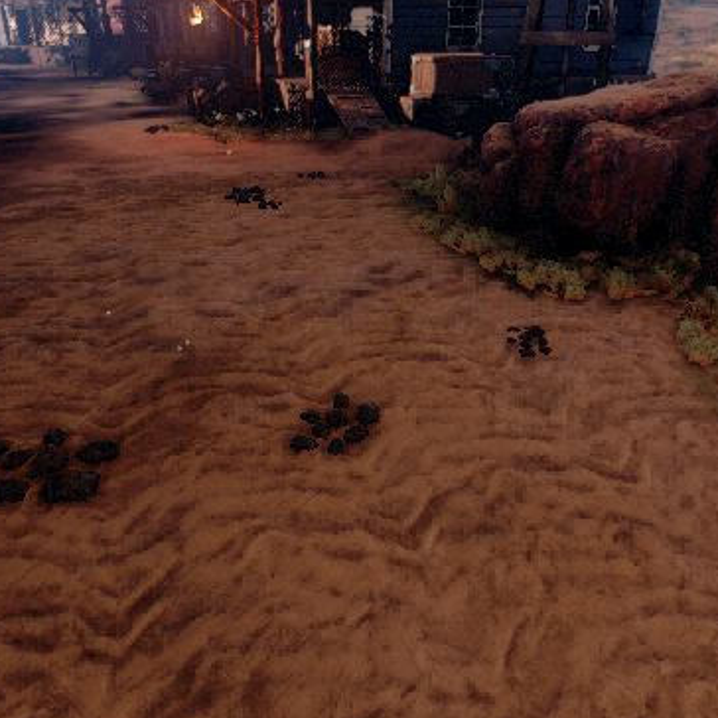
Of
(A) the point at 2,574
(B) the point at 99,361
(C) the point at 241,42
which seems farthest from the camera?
(C) the point at 241,42

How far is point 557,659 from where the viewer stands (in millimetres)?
2782

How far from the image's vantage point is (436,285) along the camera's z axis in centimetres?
633

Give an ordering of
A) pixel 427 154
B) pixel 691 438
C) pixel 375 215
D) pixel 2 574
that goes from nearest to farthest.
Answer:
1. pixel 2 574
2. pixel 691 438
3. pixel 375 215
4. pixel 427 154

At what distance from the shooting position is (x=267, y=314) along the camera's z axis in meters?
5.67

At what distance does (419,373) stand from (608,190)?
3.23m

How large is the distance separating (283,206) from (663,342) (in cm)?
552

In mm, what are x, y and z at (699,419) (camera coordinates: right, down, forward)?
(2269, 379, 4298)

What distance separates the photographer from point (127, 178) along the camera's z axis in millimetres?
10428

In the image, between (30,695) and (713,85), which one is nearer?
(30,695)

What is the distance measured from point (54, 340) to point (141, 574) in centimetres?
290

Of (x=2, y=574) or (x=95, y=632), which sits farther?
(x=2, y=574)

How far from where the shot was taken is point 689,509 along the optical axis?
3530 millimetres

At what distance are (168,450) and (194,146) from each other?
34.6 feet

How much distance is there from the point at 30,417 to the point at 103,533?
1356 millimetres

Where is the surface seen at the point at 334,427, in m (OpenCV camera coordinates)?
(-0.16, 0.42, 4.19)

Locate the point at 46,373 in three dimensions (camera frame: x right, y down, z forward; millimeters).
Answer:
(-2346, 89, 4741)

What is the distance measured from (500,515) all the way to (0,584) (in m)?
2.50

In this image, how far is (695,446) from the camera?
159 inches

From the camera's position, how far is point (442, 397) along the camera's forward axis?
14.7 ft

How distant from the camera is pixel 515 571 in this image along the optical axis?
10.3ft

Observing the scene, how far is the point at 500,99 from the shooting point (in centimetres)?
1319

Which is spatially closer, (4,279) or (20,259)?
(4,279)
